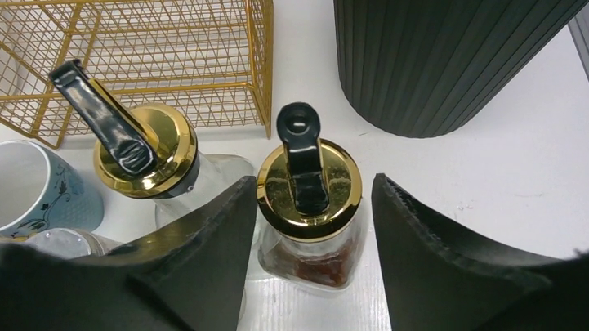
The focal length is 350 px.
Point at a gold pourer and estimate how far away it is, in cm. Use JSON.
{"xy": [308, 178], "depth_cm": 8.8}
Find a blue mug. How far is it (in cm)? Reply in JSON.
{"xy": [22, 199], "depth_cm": 33.8}
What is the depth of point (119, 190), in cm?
11.9
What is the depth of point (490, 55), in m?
0.256
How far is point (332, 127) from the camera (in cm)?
41.9
